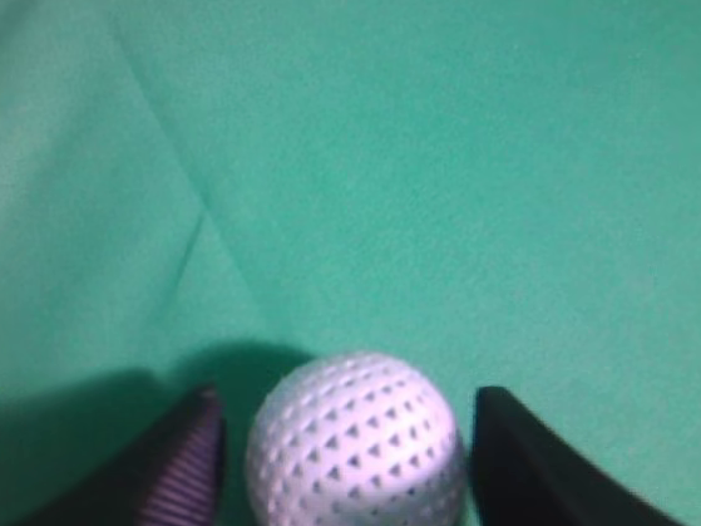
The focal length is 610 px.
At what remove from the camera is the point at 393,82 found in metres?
0.185

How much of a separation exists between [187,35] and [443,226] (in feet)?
0.330

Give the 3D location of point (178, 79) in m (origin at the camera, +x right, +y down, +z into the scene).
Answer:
(-0.051, -0.055, 0.183)

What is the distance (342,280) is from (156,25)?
0.342 ft

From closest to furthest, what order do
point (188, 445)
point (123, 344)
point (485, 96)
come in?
point (188, 445)
point (123, 344)
point (485, 96)

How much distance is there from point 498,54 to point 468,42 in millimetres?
10

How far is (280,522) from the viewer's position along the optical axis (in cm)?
10.6

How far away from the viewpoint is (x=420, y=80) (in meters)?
0.185

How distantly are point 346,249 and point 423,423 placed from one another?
62mm

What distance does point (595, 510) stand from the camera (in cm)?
7.6

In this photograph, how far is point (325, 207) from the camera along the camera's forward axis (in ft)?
0.548

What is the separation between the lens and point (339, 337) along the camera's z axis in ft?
0.500

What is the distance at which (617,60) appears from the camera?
190 millimetres

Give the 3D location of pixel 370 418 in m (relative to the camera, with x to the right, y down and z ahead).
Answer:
(0.003, 0.027, 0.108)

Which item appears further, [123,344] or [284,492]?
[123,344]

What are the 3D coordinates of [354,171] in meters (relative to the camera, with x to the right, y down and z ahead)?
(0.001, -0.026, 0.172)

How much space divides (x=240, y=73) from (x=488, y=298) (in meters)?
0.099

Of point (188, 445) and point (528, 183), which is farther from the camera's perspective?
point (528, 183)

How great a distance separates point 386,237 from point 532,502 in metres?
0.087

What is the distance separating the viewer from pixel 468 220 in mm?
166

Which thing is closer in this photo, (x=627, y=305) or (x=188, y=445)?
(x=188, y=445)

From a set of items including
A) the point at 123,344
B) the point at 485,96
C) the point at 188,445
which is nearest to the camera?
the point at 188,445

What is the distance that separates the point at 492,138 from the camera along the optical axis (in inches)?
6.97
